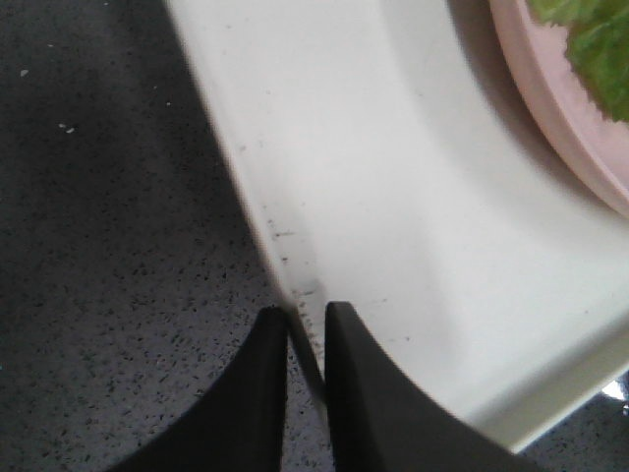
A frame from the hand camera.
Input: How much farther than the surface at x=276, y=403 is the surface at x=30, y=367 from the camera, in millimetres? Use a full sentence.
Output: Behind the surface at x=276, y=403, at a greater camera distance, sits the surface at x=30, y=367, by 129 millimeters.
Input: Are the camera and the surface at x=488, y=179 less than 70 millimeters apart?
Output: no
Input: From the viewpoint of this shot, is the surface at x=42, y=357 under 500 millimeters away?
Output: yes
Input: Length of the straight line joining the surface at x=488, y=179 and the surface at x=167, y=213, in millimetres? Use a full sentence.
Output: Taking depth into account, the surface at x=488, y=179 and the surface at x=167, y=213 are 153 millimeters apart.
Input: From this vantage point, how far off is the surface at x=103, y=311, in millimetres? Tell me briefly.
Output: The camera depth at the surface at x=103, y=311 is 223 millimeters.
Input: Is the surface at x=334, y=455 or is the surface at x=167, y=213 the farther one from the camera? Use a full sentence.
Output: Seen from the camera, of the surface at x=334, y=455 and the surface at x=167, y=213 the further one is the surface at x=167, y=213.
